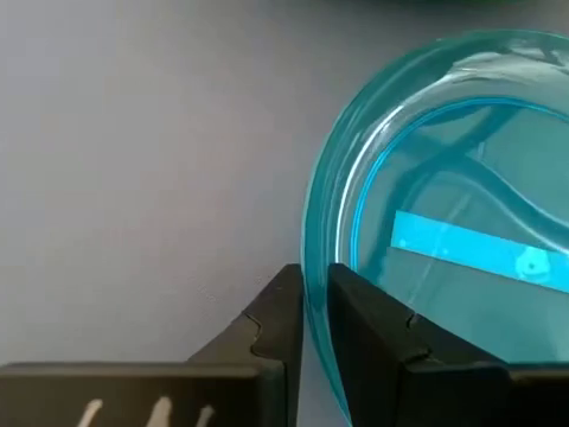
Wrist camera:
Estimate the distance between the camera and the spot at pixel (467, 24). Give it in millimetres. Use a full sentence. The spot at pixel (467, 24) appears at a camera distance of 149 mm.
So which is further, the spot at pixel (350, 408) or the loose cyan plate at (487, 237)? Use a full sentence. Depth comparison of the spot at pixel (350, 408) and the loose cyan plate at (487, 237): the farther is the loose cyan plate at (487, 237).
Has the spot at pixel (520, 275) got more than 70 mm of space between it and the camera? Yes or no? Yes
